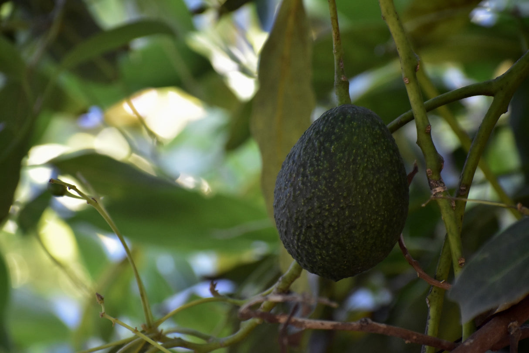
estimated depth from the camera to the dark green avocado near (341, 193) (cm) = 40.1
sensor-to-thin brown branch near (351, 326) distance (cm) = 39.3
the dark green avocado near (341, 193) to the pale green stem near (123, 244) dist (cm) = 15.2
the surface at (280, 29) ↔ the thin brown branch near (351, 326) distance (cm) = 26.4
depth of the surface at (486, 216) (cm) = 66.9
